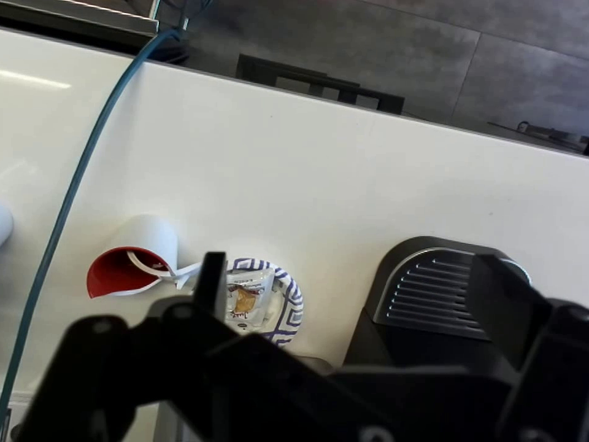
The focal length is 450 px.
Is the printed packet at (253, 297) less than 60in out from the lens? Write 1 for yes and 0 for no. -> 1
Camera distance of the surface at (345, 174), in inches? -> 22in
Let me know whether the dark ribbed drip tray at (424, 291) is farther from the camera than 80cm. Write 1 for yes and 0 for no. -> 0
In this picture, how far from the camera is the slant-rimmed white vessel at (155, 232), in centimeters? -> 50cm
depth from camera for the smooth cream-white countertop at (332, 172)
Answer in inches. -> 22in
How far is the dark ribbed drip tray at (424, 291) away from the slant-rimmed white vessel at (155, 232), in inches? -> 13in
